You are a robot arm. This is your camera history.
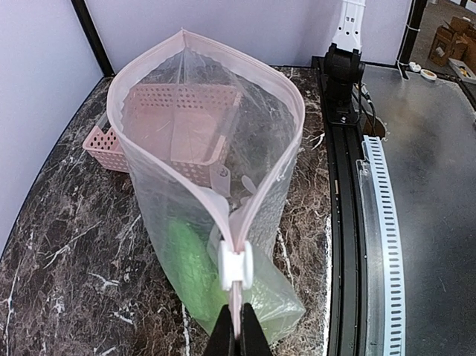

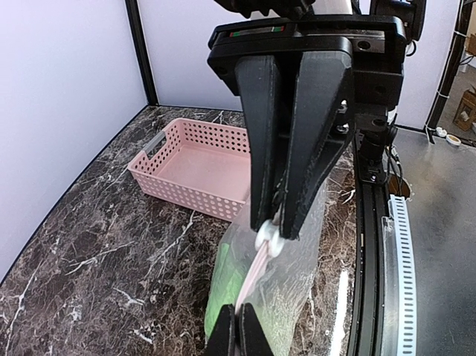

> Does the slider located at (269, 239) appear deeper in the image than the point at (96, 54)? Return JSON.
{"answer": false}
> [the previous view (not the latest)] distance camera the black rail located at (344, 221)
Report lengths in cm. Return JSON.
{"answer_cm": 39.7}
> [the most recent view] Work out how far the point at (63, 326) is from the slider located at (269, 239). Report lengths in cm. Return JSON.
{"answer_cm": 47.0}
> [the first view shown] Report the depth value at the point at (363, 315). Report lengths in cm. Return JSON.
{"answer_cm": 30.6}
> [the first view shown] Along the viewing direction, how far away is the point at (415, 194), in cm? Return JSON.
{"answer_cm": 40.4}
